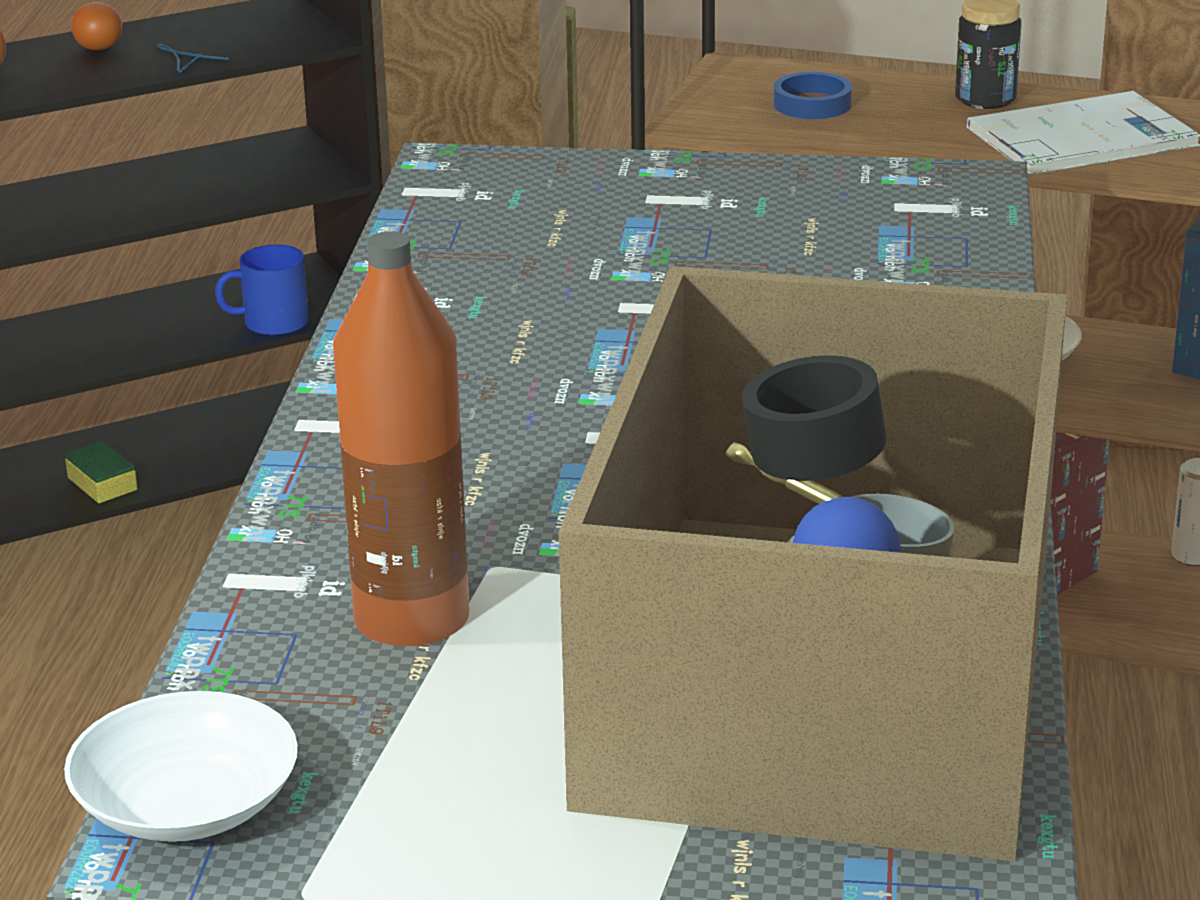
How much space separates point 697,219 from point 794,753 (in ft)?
3.290

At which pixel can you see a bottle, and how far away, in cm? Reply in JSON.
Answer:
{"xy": [401, 455], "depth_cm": 183.6}

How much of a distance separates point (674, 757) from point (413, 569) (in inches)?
11.32

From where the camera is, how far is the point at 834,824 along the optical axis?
5.566 ft

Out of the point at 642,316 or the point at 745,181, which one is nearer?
the point at 642,316

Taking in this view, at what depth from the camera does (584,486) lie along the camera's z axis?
5.507 ft

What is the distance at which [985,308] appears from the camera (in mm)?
1921

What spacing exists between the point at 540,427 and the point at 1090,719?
3.560 feet

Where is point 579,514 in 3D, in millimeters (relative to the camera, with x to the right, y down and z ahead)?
(-13, 41, 1647)

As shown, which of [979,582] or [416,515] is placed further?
[416,515]

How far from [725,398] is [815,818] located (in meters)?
0.418

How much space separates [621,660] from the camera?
1667 mm

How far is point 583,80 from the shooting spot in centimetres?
485.8

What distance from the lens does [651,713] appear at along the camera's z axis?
1.683 m

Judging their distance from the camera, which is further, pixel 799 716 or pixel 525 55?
pixel 525 55

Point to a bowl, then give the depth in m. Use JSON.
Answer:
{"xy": [181, 764], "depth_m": 1.783}

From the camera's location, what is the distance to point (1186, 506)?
326.3 centimetres

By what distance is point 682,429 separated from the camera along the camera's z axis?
2018 millimetres

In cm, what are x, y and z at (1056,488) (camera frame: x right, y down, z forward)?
(56.0, 4.7, 315.6)
